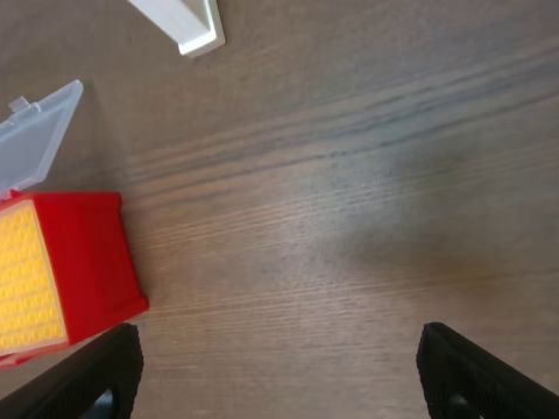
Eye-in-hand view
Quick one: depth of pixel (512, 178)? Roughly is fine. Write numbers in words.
seventeen centimetres
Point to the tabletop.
(397, 175)
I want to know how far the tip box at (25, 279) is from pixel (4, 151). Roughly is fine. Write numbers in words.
twelve centimetres
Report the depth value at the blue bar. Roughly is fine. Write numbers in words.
not in view
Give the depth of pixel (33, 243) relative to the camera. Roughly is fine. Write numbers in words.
twenty-one centimetres
